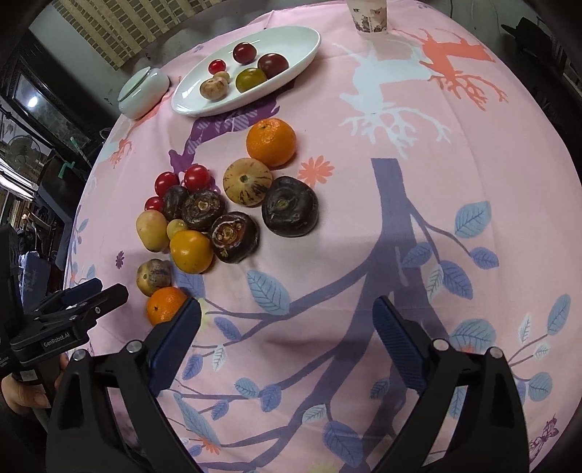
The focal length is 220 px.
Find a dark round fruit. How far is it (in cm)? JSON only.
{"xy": [290, 209], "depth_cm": 16.5}
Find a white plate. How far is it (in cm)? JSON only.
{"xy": [184, 104], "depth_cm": 28.5}
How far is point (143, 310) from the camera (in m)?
0.209
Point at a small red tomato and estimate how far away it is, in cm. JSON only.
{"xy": [196, 178], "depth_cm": 21.2}
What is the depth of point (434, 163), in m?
0.154
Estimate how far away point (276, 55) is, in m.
0.215
